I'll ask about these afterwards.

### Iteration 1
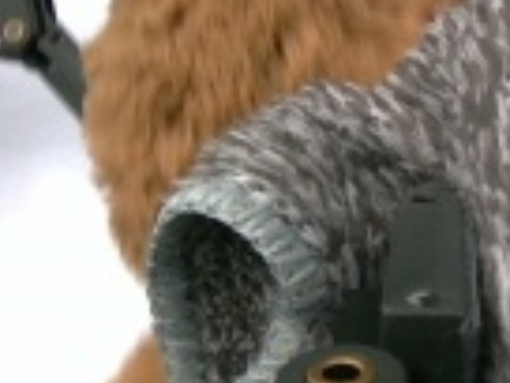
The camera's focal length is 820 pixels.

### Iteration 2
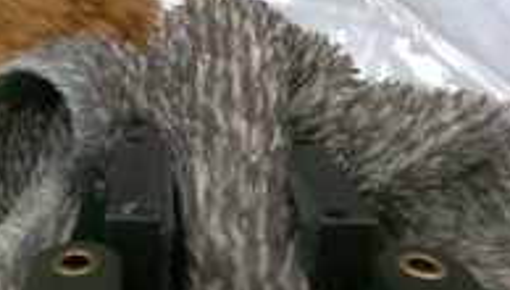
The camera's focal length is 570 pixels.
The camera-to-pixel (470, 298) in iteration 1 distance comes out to 76 mm.

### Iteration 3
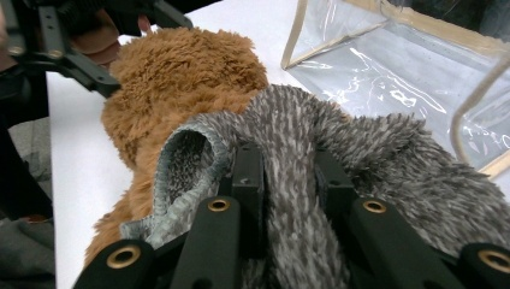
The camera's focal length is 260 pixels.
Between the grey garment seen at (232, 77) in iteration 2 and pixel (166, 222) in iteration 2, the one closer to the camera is pixel (166, 222) in iteration 2.
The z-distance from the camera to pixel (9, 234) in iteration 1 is 374 mm.
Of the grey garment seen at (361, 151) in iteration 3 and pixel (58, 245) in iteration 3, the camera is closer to the grey garment seen at (361, 151) in iteration 3.
